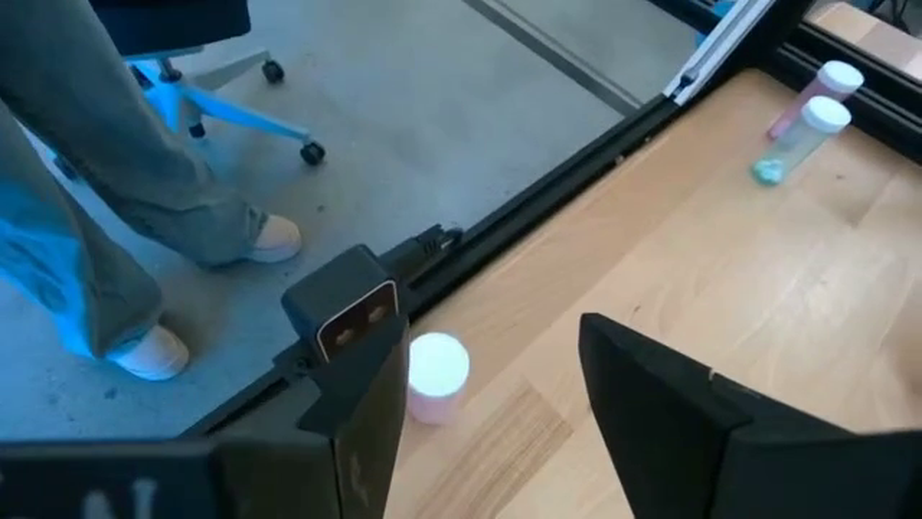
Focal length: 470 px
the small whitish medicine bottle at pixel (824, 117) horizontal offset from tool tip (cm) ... right: 22.1
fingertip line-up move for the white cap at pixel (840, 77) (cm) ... right: 24.8; up: 6.0
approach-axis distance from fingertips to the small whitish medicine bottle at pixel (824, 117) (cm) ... 21.2
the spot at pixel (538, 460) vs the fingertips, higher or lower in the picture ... lower
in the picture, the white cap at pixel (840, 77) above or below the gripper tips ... above
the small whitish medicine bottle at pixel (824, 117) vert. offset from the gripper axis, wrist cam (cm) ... up: 3.6
